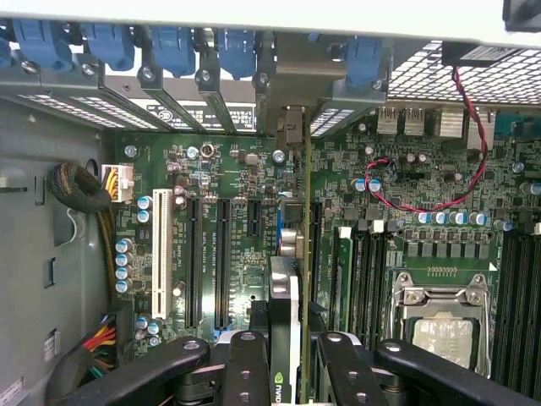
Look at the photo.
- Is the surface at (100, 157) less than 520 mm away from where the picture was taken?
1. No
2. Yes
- 2
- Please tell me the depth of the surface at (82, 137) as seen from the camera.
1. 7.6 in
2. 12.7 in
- 1
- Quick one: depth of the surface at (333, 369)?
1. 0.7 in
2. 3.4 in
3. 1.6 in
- 2
